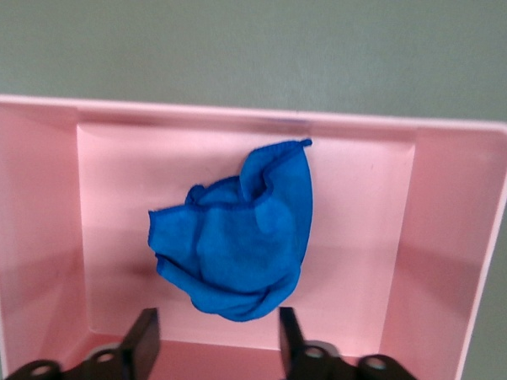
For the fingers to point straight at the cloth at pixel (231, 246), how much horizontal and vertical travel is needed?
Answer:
0.2 in to the right, then 0.6 in up
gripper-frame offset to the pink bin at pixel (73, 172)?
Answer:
5.4 in to the left, then 2.9 in up, then 5.5 in forward
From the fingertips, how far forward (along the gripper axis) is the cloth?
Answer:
3.9 in
